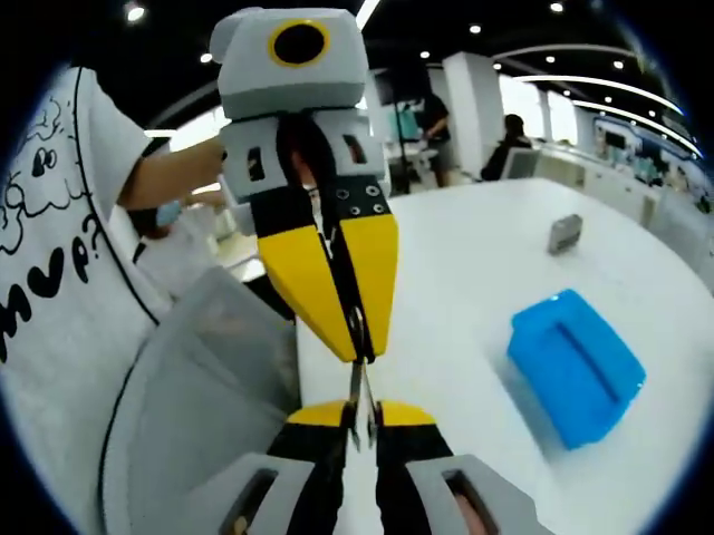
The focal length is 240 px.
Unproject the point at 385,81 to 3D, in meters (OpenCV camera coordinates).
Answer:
(0.192, -1.548, 1.308)

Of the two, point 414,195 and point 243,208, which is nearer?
point 243,208

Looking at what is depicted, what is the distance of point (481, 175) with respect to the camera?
152.5 cm

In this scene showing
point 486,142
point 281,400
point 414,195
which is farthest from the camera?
point 486,142

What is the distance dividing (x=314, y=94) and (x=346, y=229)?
0.078 meters

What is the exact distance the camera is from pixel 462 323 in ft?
0.959

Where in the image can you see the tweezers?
(355, 390)

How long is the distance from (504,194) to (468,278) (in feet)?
1.753

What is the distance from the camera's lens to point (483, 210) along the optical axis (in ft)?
1.904

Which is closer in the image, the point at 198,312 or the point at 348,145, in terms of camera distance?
the point at 348,145

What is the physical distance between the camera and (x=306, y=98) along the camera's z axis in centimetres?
9.4

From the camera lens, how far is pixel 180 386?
0.550 ft

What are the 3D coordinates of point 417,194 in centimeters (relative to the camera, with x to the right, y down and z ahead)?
(20.4, -31.7, 78.1)

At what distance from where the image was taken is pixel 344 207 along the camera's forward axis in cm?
10.0

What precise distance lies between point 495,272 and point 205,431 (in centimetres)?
47.0

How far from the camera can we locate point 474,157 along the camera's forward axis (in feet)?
10.683

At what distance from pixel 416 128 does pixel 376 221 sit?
1841 millimetres

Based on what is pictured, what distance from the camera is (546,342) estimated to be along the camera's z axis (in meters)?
0.224
